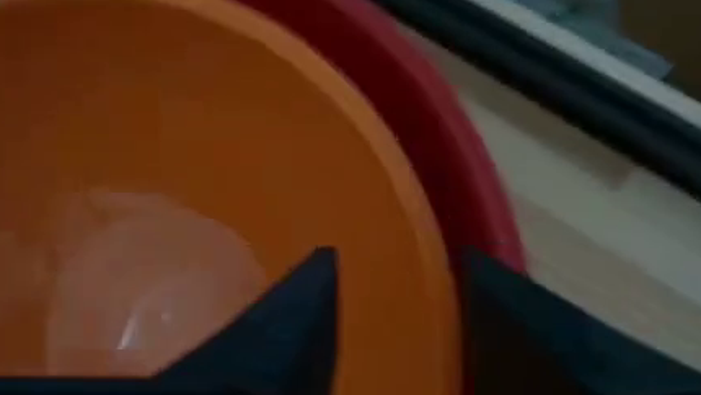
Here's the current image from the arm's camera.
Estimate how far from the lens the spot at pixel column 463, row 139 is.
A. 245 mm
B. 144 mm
B
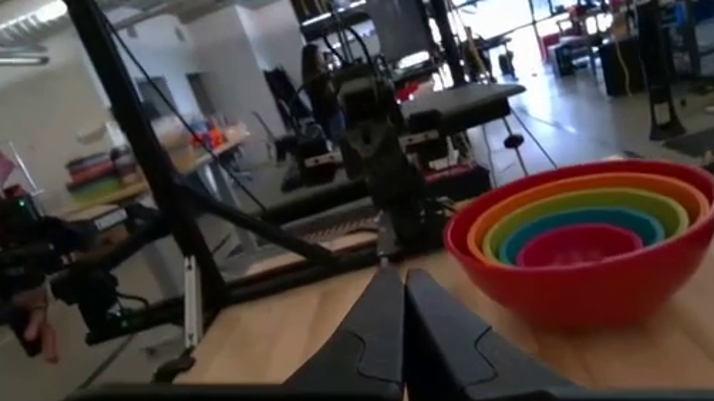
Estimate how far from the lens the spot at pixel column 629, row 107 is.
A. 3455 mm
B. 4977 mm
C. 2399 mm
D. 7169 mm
A
